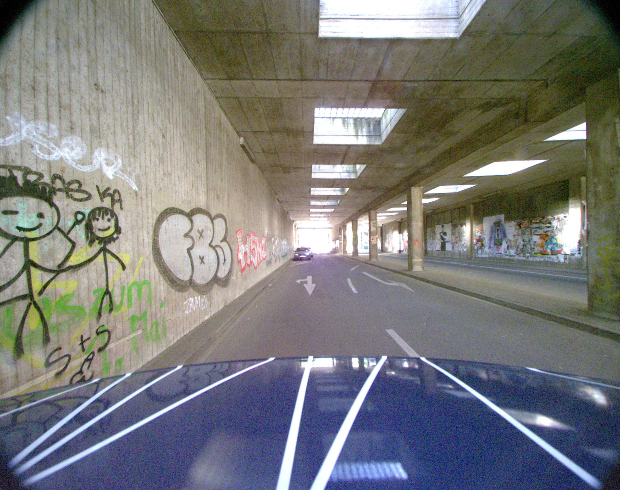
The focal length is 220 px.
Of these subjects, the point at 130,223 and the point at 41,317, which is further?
the point at 130,223

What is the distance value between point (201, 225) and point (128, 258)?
1826 mm

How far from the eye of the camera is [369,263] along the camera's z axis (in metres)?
16.4

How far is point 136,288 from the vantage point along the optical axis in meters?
2.68

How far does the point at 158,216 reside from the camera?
3.10 metres

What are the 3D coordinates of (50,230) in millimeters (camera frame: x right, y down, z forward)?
(-2167, -143, 1808)

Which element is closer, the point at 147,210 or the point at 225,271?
the point at 147,210

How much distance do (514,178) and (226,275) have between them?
14.9 meters

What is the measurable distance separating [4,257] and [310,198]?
14435 mm

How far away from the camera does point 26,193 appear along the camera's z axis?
5.45 ft

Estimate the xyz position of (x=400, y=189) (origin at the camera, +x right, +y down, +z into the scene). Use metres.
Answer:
(4.79, -3.12, 11.72)

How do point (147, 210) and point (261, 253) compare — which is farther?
point (261, 253)

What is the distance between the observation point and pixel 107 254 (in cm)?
231

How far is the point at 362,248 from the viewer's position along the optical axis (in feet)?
180

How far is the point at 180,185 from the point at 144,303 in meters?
1.98

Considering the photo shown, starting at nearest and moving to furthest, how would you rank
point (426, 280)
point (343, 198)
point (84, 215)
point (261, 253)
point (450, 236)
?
point (84, 215)
point (426, 280)
point (261, 253)
point (343, 198)
point (450, 236)

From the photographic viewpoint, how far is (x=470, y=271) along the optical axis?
11861mm

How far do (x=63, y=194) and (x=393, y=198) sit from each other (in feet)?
43.0

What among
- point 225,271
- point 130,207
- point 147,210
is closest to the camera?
point 130,207

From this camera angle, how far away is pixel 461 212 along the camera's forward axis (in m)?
19.1

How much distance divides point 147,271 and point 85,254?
33.3 inches

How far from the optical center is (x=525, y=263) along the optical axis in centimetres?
1348

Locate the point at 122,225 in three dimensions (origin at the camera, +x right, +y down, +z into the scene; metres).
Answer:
(-2.17, -0.25, 2.51)
